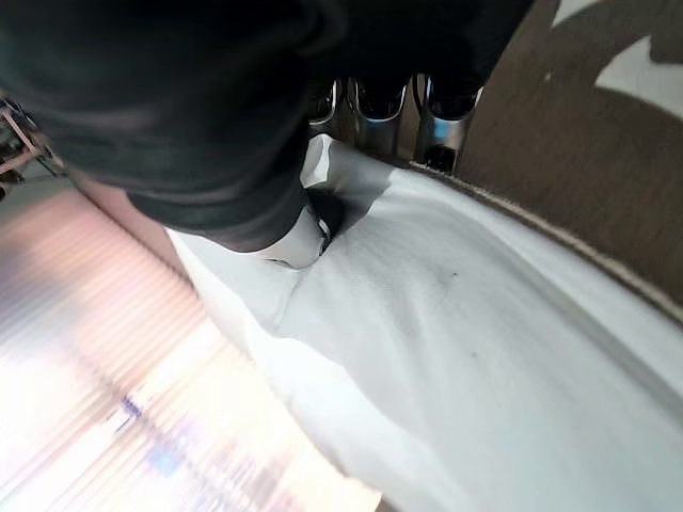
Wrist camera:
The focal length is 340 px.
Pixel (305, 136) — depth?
Approx. 84 mm
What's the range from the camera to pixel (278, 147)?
Approx. 75 mm
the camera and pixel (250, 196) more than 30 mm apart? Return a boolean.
True
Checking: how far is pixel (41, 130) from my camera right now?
Approx. 62 mm
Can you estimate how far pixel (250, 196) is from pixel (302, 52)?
Approx. 32 mm
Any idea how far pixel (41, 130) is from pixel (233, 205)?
Approx. 37 mm
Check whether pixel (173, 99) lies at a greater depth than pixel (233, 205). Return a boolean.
False
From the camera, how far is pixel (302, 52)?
Approx. 68 mm
